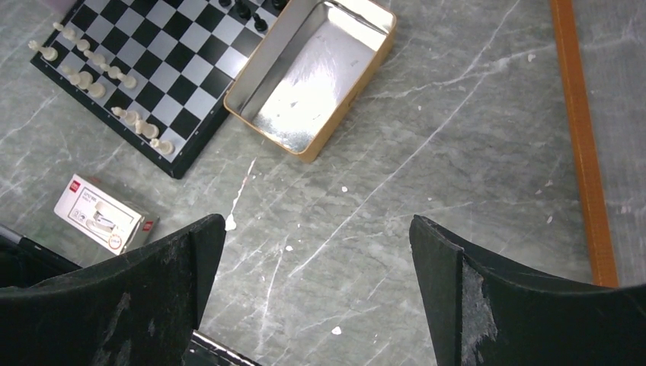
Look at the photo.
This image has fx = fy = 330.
How far am I from the shallow metal tin at (317, 57), measured at the fingertips? Reply in plain English. It measures 31.6 cm.
How far am I from the tan box at (97, 211), measured at the fingertips? Reply in plain English. It measures 35.9 cm.
How far am I from the board at (180, 43), measured at the fingertips? Reply in plain English. It measures 38.5 cm.
